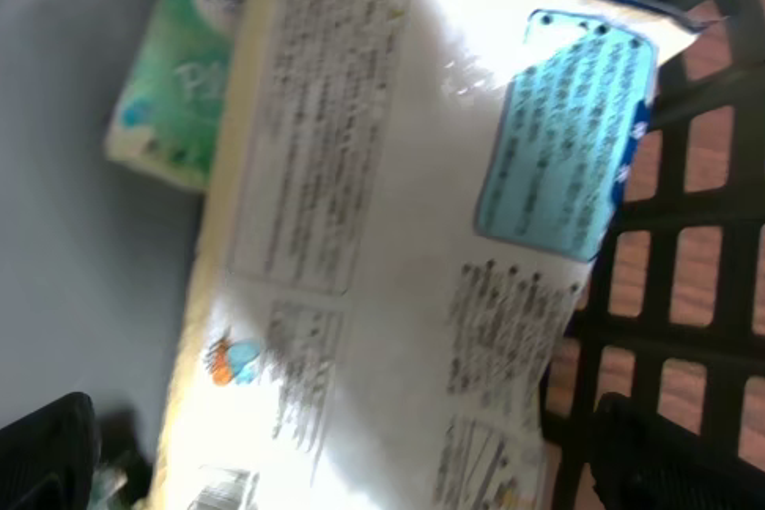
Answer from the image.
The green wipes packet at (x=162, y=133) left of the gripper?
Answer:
Yes
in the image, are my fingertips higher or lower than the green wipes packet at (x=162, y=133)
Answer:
Lower
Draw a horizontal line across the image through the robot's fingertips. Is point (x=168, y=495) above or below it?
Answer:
Below
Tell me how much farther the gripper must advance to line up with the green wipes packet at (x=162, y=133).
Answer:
Around 8.8 centimetres
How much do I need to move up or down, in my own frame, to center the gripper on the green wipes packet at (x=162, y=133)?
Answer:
Up by 3.3 centimetres
